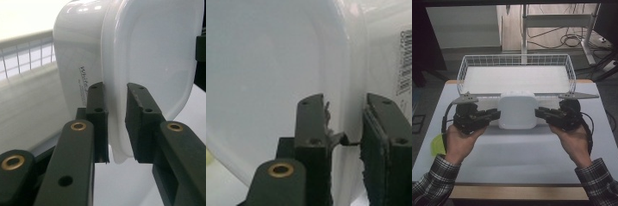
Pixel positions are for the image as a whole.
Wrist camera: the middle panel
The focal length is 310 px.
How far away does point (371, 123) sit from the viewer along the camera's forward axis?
89mm

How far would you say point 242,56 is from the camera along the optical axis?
164 mm

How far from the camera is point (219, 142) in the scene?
20.3 cm

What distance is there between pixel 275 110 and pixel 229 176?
0.28 metres

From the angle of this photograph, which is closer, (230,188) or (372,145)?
(372,145)

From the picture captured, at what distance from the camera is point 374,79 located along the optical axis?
11.2 cm

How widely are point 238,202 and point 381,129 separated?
0.33 meters

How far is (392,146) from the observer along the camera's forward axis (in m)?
0.07

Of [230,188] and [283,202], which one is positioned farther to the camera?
[230,188]

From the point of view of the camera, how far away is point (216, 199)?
38.7cm

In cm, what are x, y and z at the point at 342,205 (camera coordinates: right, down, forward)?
(1.4, 4.2, 12.8)

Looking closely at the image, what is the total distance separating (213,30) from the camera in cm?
17.2

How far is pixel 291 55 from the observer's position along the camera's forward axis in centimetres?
12.7

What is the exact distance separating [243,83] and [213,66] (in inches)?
1.01

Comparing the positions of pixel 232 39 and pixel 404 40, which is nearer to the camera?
pixel 404 40

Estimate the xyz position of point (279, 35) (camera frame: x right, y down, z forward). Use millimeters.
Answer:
(-12, -28, 130)

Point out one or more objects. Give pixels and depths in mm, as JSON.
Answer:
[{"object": "lip", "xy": [348, 44], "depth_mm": 96}]

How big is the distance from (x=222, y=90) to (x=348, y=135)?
0.10 metres
